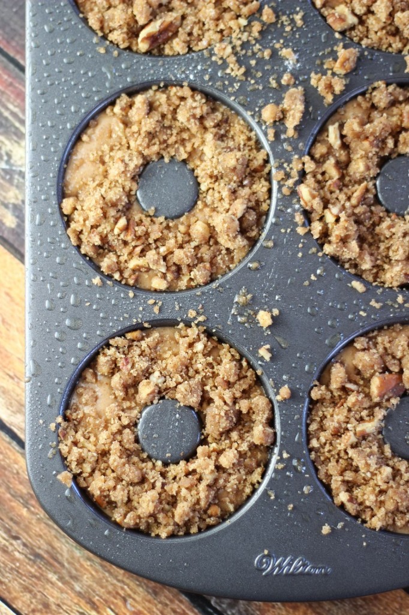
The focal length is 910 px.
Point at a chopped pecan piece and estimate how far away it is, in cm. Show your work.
Location: (158, 32)
Opposite edges: (138, 47), (179, 15)
Size in pixels = √((179 - 138)² + (47 - 15)²) = 52 px
Actual size ≈ 2.0 cm
Depth = focal length · actual size / size in pixels = 910 · 2.0 / 52 = 35.0 cm
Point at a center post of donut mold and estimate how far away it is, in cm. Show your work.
Location: (169, 431)
Opposite edges: (142, 412), (195, 449)
Size in pixels = √((195 - 142)² + (449 - 412)²) = 65 px
Actual size ≈ 2.5 cm
Depth = focal length · actual size / size in pixels = 910 · 2.5 / 65 = 35.0 cm
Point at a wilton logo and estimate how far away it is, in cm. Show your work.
Location: (288, 566)
Opposite edges: (254, 562), (331, 570)
Size in pixels = √((331 - 254)² + (570 - 562)²) = 77 px
Actual size ≈ 2.9 cm
Depth = focal length · actual size / size in pixels = 910 · 2.9 / 77 = 34.3 cm
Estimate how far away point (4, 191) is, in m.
0.399
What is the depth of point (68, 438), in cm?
34.6
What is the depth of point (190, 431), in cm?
34.7
